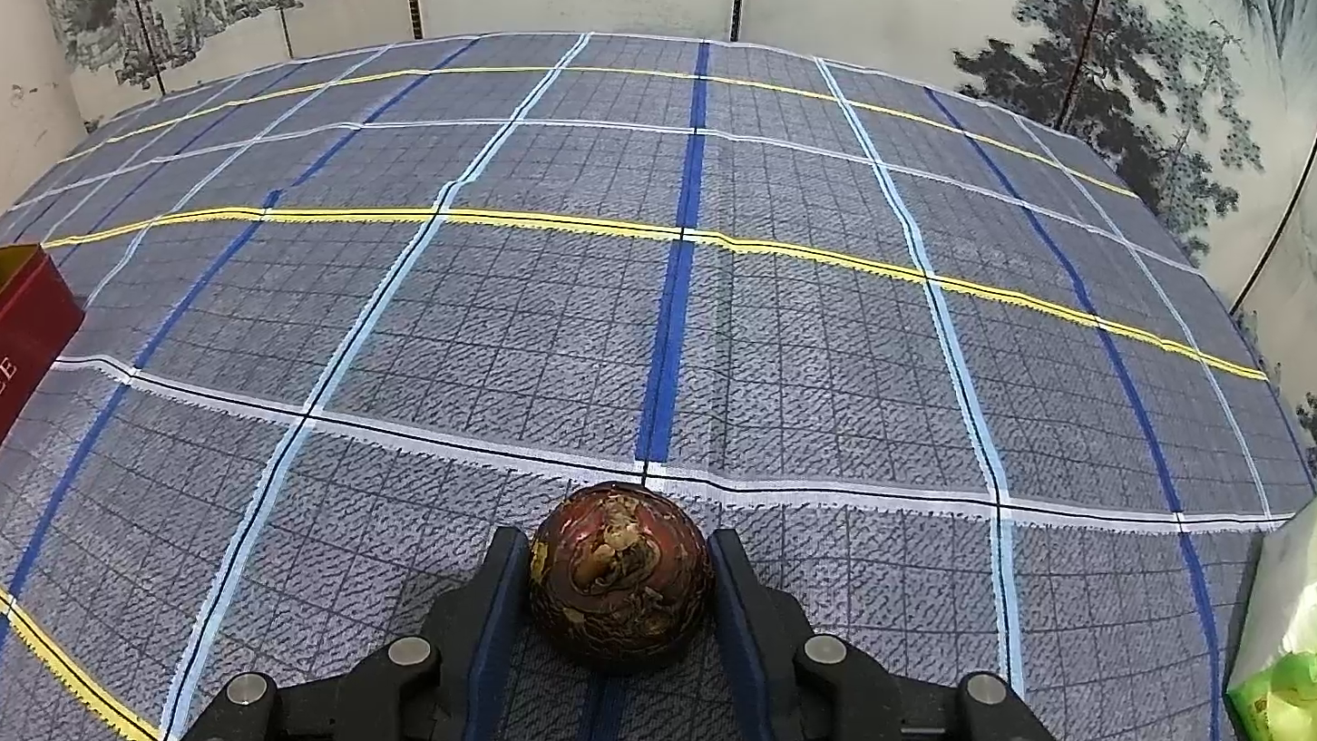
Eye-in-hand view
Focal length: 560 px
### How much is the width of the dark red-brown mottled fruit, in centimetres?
3.6 centimetres

